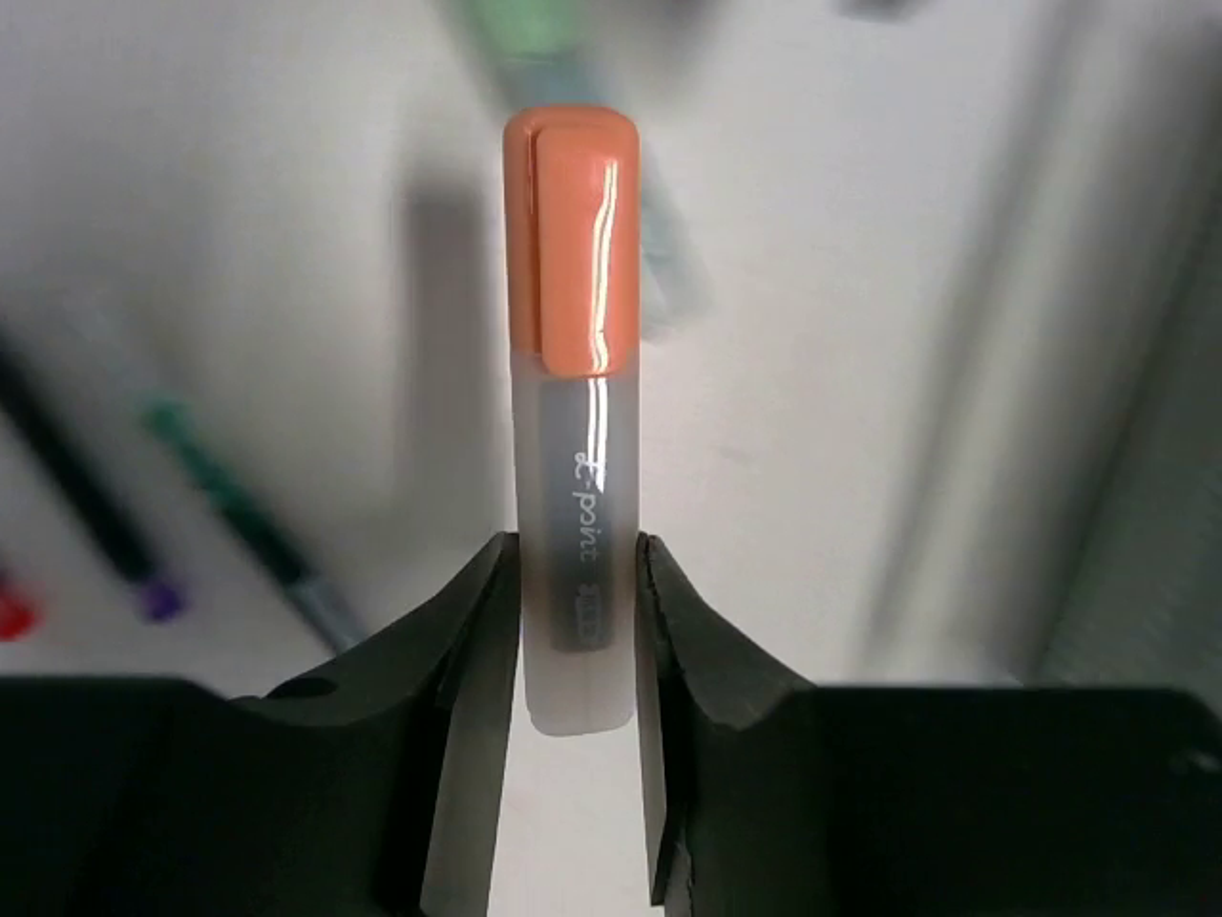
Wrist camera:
**Question:** 1 cm of clearance, enough for the orange highlighter at pixel x=569, y=153? Return a boolean.
**Answer:** false

**Question:** Give me the longest visible dimension of the orange highlighter at pixel x=569, y=153. I need it in centimetres. A rough figure will do. Use a full sentence.
**Answer:** The true length of the orange highlighter at pixel x=569, y=153, not its pixel size, is 11 cm.

**Question:** Give me the range from the camera to the orange highlighter at pixel x=569, y=153. I need it in centimetres. A rough figure will do. Use a full sentence.
**Answer:** The image puts the orange highlighter at pixel x=569, y=153 at a depth of 12 cm.

